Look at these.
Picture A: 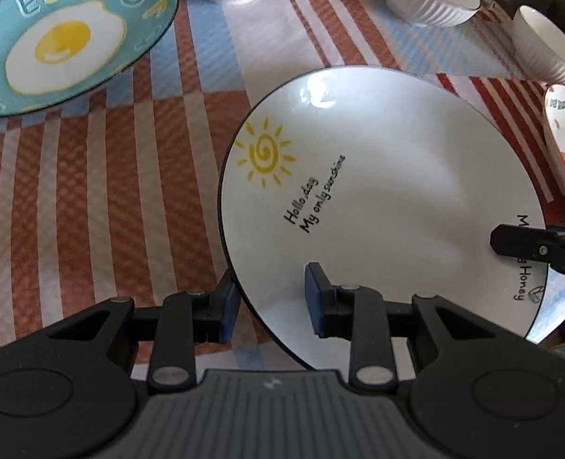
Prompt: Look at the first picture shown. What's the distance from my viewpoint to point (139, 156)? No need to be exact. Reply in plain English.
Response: Point (139, 156) is at a depth of 193 millimetres.

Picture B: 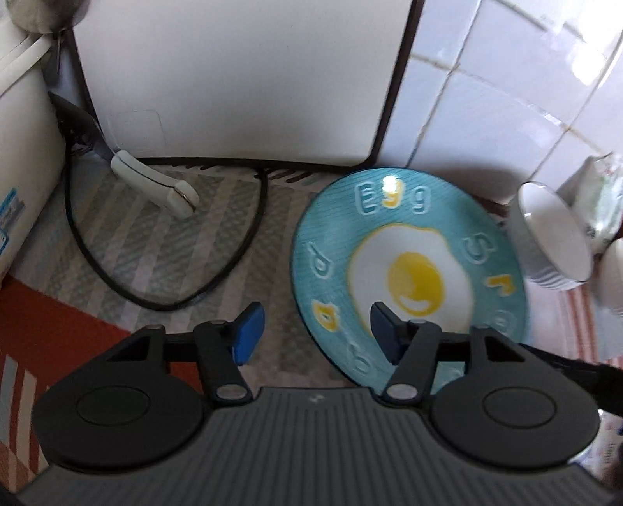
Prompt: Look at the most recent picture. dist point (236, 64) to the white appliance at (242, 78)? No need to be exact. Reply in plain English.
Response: The distance from point (236, 64) to the white appliance at (242, 78) is 12 millimetres.

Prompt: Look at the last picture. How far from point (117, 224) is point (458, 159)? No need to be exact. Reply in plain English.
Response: The direct distance between point (458, 159) and point (117, 224) works out to 336 millimetres.

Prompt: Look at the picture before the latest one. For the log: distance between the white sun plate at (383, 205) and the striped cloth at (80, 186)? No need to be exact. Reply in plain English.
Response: The actual distance between the white sun plate at (383, 205) and the striped cloth at (80, 186) is close to 185 millimetres.

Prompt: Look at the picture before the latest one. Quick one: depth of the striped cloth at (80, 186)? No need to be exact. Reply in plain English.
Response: The striped cloth at (80, 186) is at a depth of 180 millimetres.

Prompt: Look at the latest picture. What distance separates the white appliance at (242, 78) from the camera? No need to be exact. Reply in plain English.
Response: The z-distance from the camera to the white appliance at (242, 78) is 182 millimetres.

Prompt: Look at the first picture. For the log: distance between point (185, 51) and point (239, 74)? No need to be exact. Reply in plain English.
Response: The Euclidean distance from point (185, 51) to point (239, 74) measures 48 millimetres.

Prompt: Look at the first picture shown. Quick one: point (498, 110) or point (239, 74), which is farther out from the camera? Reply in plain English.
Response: Of point (239, 74) and point (498, 110), the one sitting further away is point (498, 110).

